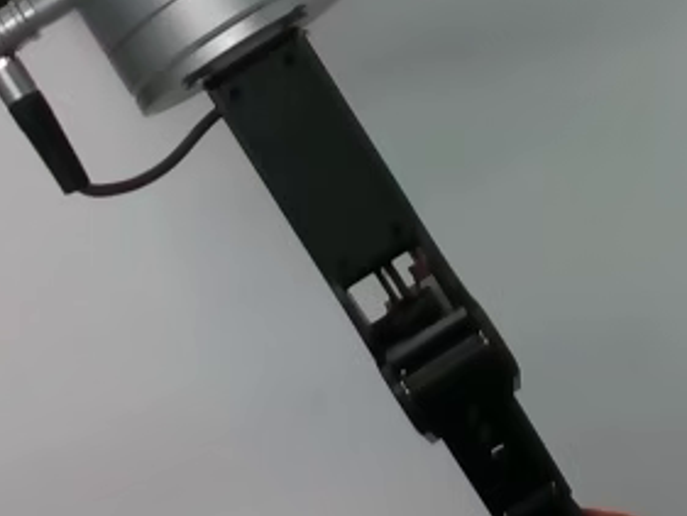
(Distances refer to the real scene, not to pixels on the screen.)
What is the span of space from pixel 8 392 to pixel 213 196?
102 mm

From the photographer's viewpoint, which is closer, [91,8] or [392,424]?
[91,8]

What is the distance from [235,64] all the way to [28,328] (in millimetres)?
286

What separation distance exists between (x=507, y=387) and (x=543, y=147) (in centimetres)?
30.3

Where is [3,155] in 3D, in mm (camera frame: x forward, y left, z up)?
(584, 131, 40)

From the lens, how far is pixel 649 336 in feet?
1.73

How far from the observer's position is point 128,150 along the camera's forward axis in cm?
59.0

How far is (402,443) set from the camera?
51.5cm

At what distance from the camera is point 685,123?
57.2cm

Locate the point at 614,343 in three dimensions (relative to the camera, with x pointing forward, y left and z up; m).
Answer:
(0.528, -0.094, -0.029)

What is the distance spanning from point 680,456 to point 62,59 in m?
0.29

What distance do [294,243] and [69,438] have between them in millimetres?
106

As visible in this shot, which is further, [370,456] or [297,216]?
[370,456]

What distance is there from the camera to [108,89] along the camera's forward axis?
604 mm

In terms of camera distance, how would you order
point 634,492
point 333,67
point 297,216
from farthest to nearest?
point 333,67 → point 634,492 → point 297,216

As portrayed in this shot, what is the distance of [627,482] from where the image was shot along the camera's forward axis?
502 mm

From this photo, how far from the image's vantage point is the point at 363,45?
60.4 cm

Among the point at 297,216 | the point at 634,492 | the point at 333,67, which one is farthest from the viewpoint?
the point at 333,67

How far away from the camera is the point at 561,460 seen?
0.51m

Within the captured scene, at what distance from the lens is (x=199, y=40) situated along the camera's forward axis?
0.28m

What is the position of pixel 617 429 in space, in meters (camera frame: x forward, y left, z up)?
(0.510, -0.091, -0.057)

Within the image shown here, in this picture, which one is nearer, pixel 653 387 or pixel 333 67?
pixel 653 387

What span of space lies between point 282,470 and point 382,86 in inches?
6.43
